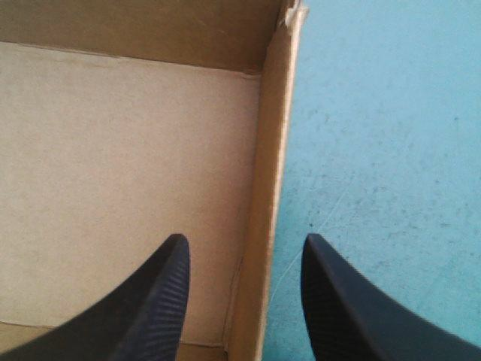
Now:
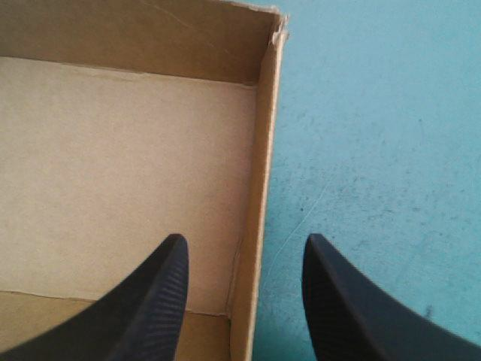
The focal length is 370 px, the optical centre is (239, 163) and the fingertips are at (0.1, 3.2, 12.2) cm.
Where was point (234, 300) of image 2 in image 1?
[231, 329]
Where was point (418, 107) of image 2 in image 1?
[454, 101]
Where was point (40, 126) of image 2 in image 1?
out of view
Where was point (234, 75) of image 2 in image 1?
[233, 61]
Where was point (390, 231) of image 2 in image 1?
[413, 250]
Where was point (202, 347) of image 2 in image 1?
out of view
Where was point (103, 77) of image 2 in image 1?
[70, 63]
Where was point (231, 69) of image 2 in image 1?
[228, 54]
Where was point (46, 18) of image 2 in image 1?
out of view
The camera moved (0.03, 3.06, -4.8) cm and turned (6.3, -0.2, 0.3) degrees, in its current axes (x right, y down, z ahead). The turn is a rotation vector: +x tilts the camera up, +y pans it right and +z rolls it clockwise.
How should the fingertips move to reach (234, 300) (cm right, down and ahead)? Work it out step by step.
Match in image 1: (231, 329)
Lens distortion: small
With the camera's turn undone = (231, 329) rotated by (-6.3, 0.2, -0.3) degrees = (233, 381)
Disparity in y = 381 − 300 = 81 px
Pixels from centre = 381 − 163 = 218 px
Depth = (focal length × move down − pixels from centre × move ahead) / disparity = (370 × 3.06 − 218 × (-4.8)) / 81 = (1132.2 − (-1046.4)) / 81 = 2178.6 / 81 = 26.9 cm
Right of the camera = (x − centre x) × depth / focal length = (234 − 239) × 26.9 / 370 = -0.4 cm
Down from the camera = (y − centre y) × depth / focal length = (300 − 163) × 26.9 / 370 = 10.0 cm
Offset = (right, down, depth) − fingertips = (-0.4, 10.0, 26.9) − (0.1, 3.2, 12.2) = (-0.5, 6.8, 14.7) cm
Between the fingers? no
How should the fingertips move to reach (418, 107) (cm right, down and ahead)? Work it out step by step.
Match in image 1: (454, 101)
Lens distortion: small
With the camera's turn undone = (454, 101) rotated by (-6.3, 0.2, -0.3) degrees = (453, 141)
Disparity in x = 453 − 418 = 35 px
Pixels from centre = 453 − 239 = 214 px
Depth = (focal length × move right − pixels from centre × move ahead) / disparity = (370 × 0.03 − 214 × (-4.8)) / 35 = (11.1 − (-1027.2)) / 35 = 1038.3 / 35 = 29.7 cm
Right of the camera ≈ 14.1 cm
Down from the camera ≈ -4.4 cm
Offset = (right, down, depth) − fingertips = (14.1, -4.4, 29.7) − (0.1, 3.2, 12.2) = (14.0, -7.6, 17.5) cm
Between the fingers? no
